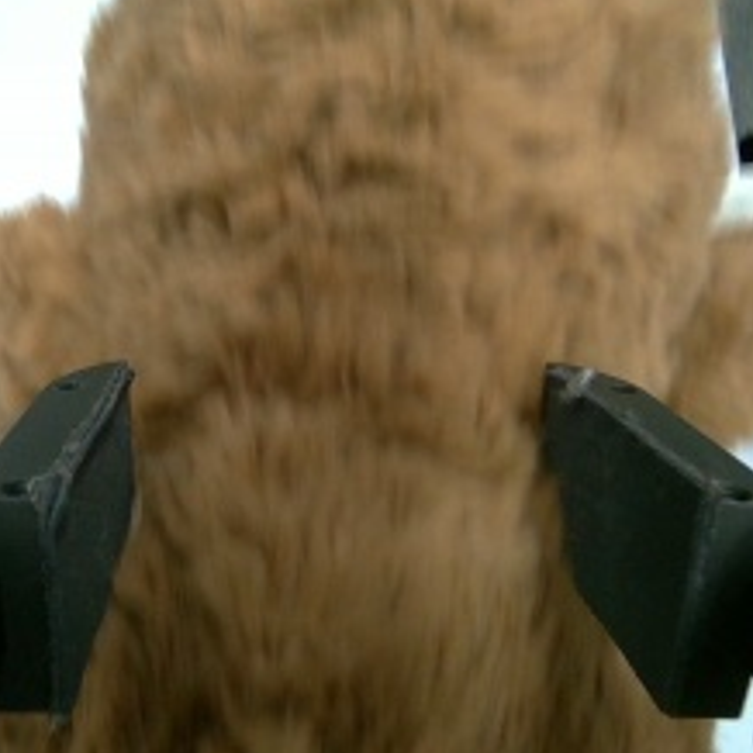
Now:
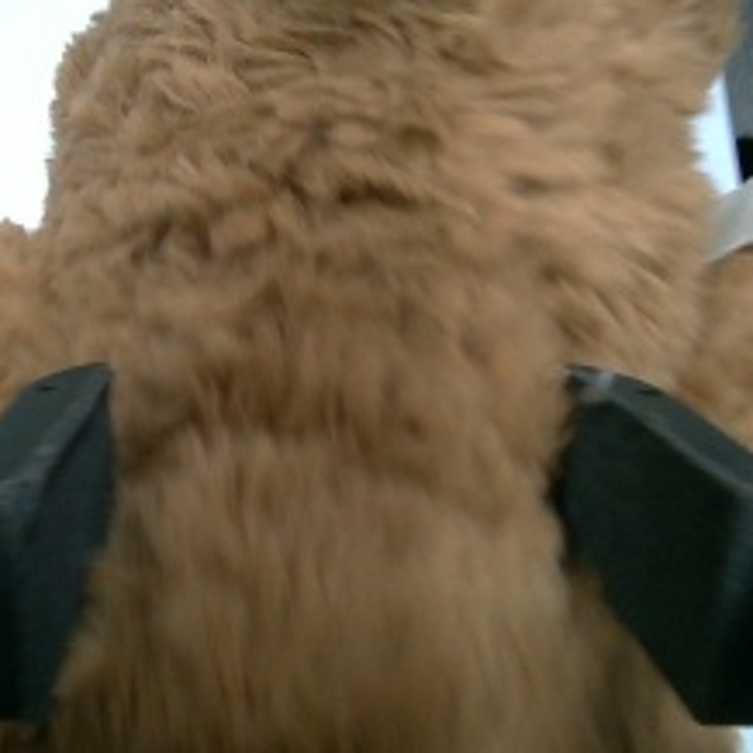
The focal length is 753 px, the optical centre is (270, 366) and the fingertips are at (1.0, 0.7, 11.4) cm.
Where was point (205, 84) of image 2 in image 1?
[217, 56]
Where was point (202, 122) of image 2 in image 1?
[215, 94]
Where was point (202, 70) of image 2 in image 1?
[213, 42]
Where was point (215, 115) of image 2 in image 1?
[228, 87]
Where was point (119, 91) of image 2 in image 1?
[138, 66]
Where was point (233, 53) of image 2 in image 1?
[241, 24]
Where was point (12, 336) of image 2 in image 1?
[53, 306]
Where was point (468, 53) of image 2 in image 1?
[467, 8]
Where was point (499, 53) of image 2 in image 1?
[498, 6]
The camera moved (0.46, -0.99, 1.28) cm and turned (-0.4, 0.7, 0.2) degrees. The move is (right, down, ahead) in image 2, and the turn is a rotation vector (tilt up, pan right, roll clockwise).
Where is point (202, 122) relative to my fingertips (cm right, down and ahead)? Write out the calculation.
Match in image 1: (215, 94)
Lens distortion: small
With the camera's turn undone = (215, 94) rotated by (0.4, -0.7, -0.2) degrees = (205, 88)
Parallax in y = 88 - 122 = -34 px
Pixels from centre = 88 - 366 = -278 px
Depth = (focal length * move down - pixels from centre * move ahead) / parallax = (753 * (-0.99) - (-278) * 1.28) / (-34) = (-745.47 - (-355.84)) / (-34) = -389.63 / (-34) = 11.5 cm
Right of the camera = (x - centre x) * depth / focal length = (202 - 270) * 11.5 / 753 = -1.0 cm
Down from the camera = (y - centre y) * depth / focal length = (122 - 366) * 11.5 / 753 = -3.7 cm
Offset = (right, down, depth) - fingertips = (-1.0, -3.7, 11.5) - (1.0, 0.7, 11.4) = (-2.0, -4.4, 0.1) cm
Would closing now pinch that exact spot? no
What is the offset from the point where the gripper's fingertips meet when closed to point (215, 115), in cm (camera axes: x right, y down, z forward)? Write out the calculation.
Match in image 1: (228, 87)
Lens distortion: small
With the camera's turn undone = (228, 87) rotated by (0.4, -0.7, -0.2) degrees = (218, 81)
Parallax in y = 81 - 115 = -34 px
Pixels from centre = 81 - 366 = -285 px
Depth = (focal length * move down - pixels from centre * move ahead) / parallax = (753 * (-0.99) - (-285) * 1.28) / (-34) = (-745.47 - (-364.8)) / (-34) = -380.67 / (-34) = 11.2 cm
Right of the camera = (x - centre x) * depth / focal length = (215 - 270) * 11.2 / 753 = -0.8 cm
Down from the camera = (y - centre y) * depth / focal length = (115 - 366) * 11.2 / 753 = -3.7 cm
Offset = (right, down, depth) - fingertips = (-0.8, -3.7, 11.2) - (1.0, 0.7, 11.4) = (-1.8, -4.4, -0.2) cm
Would closing now pinch that exact spot? no
